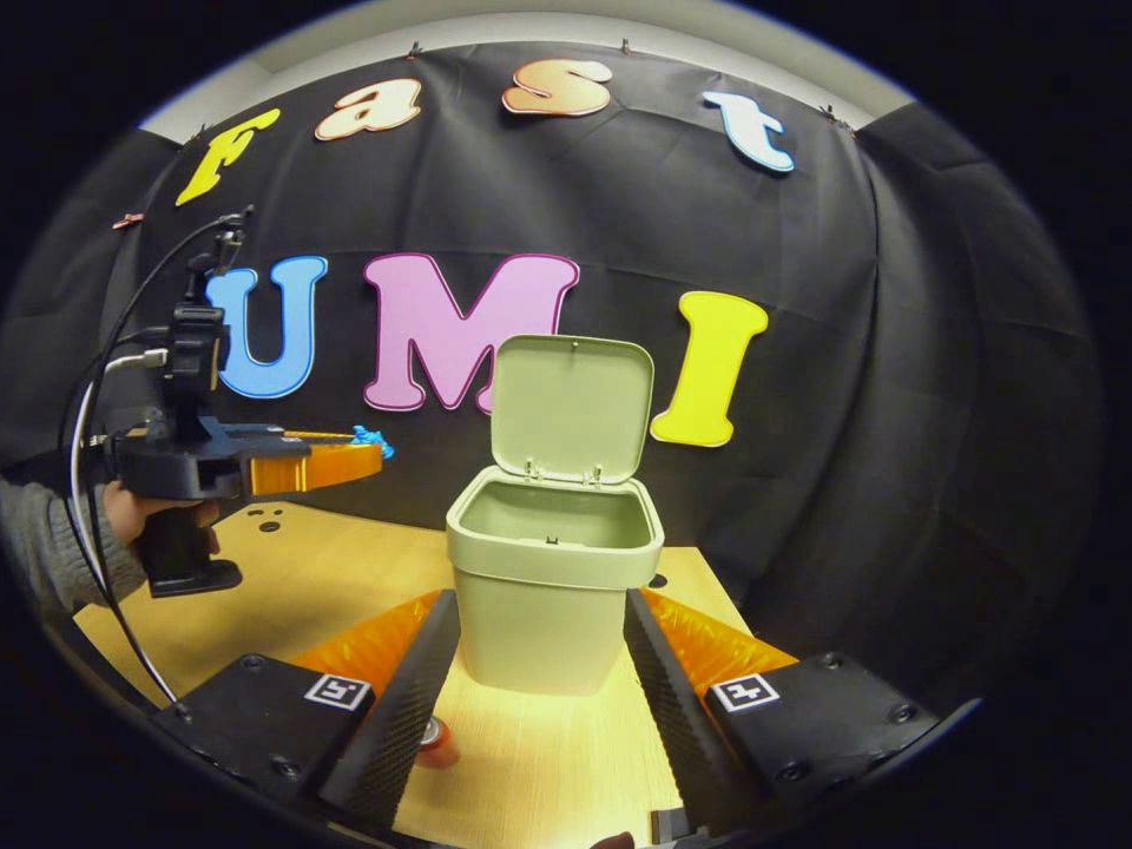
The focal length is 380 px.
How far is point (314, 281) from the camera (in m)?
0.52
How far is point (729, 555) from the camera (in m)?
0.75
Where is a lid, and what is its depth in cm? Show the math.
Location: (571, 387)
Opposite edges: (492, 401), (648, 415)
Apparent span = sqrt((648 - 492)**2 + (415 - 401)**2) = 157 px
Real span ~ 19.4 cm
Distance = focal length * real span / apparent span = 380 * 19.4 / 157 = 47.0 cm
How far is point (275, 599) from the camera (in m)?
0.47
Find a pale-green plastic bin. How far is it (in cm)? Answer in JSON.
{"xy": [555, 528], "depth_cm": 52.8}
